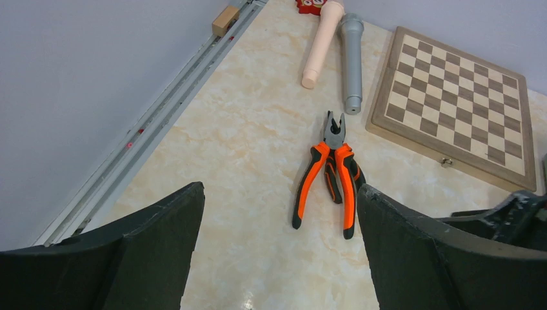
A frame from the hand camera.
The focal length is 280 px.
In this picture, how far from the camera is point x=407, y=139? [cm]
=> 46.1 centimetres.
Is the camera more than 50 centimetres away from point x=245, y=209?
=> No.
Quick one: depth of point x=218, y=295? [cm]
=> 33.0 centimetres.
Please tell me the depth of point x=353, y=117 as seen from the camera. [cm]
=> 49.0 centimetres.
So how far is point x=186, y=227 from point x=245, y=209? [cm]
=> 26.4 centimetres.
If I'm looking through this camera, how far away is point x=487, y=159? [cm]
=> 46.2 centimetres.
